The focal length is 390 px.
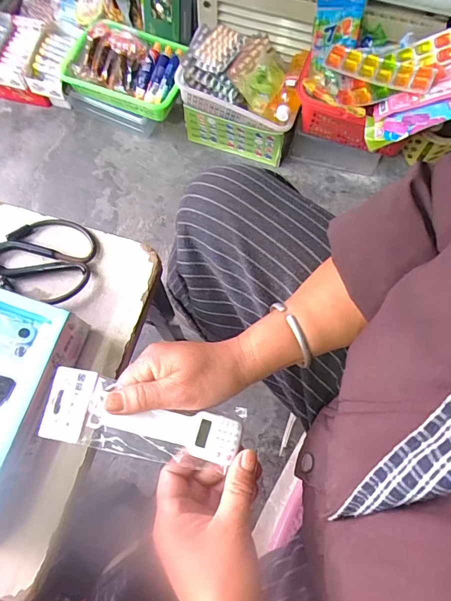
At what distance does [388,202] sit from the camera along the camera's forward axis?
0.995 ft

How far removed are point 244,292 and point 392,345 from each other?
195 mm

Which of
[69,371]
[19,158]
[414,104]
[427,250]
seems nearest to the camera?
[427,250]

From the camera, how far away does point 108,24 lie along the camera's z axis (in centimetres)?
89.1

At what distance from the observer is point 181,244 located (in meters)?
0.41

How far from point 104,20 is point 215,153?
0.38m

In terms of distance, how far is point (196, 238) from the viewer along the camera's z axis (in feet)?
1.30

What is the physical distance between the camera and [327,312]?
31.9 cm

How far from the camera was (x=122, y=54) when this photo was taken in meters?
0.86

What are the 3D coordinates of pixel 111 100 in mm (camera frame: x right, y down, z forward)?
(-257, -452, 885)

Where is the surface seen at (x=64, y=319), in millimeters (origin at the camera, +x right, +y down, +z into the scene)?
(-136, 16, 332)

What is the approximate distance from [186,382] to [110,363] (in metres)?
0.11

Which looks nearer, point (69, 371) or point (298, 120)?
point (69, 371)

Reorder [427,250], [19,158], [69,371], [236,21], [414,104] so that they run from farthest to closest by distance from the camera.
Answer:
[19,158], [236,21], [414,104], [69,371], [427,250]

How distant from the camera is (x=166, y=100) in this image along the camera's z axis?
0.82m

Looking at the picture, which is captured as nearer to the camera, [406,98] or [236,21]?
[406,98]

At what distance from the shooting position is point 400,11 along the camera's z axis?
0.74 m

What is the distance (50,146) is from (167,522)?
0.95 m

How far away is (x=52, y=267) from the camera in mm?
400

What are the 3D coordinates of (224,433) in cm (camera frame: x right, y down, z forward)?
(-0.1, 10.1, 29.8)

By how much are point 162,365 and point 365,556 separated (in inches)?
7.44

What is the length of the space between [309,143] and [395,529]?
878 millimetres

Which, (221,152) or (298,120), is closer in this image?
(298,120)
